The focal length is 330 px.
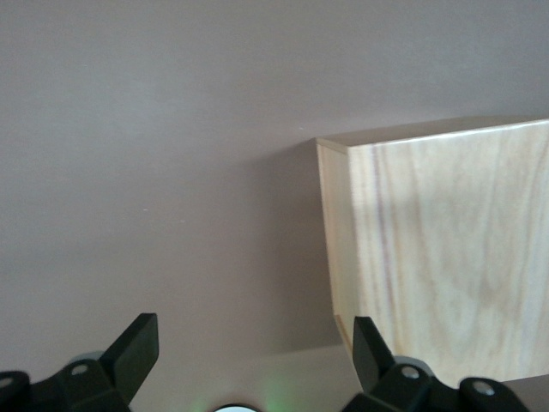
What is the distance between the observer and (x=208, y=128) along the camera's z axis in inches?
21.52

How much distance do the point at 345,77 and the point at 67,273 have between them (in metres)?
0.594

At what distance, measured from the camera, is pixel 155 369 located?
0.657 m

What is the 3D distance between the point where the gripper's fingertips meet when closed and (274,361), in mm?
559

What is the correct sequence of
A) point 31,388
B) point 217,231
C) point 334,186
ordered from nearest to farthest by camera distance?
point 31,388 → point 334,186 → point 217,231

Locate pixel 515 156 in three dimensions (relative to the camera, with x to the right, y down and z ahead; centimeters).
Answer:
(26.6, -5.9, 36.9)

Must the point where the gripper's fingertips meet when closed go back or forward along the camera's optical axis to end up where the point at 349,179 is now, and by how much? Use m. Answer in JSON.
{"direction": "forward", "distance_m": 0.205}

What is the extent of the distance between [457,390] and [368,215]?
0.281 meters

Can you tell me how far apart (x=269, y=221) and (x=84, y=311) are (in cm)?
38.8

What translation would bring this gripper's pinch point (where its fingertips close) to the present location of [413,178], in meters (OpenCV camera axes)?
(0.162, -0.096, 0.204)

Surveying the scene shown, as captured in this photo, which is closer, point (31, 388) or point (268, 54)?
point (31, 388)

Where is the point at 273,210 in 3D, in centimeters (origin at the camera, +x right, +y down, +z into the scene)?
(-0.7, 0.2, 58.8)

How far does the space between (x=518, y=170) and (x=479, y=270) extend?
125 millimetres

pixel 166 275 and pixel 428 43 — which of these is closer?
pixel 428 43

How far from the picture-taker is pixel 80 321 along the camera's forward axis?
623 mm

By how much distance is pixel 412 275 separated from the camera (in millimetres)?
398

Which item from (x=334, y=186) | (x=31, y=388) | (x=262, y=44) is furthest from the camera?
(x=262, y=44)

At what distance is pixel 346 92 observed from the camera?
54.3 cm

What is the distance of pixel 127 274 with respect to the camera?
60.4cm

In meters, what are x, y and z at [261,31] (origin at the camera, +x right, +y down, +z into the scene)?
(-0.025, -0.277, 0.514)

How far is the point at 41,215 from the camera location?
56.8 cm

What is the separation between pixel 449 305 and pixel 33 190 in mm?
662

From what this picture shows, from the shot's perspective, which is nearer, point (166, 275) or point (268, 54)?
point (268, 54)

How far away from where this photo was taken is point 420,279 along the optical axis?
15.78 inches

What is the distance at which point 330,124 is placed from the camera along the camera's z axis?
555mm

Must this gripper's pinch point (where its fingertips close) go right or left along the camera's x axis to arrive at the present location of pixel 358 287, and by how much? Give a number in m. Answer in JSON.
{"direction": "right", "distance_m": 0.109}

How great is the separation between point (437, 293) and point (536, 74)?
434 mm
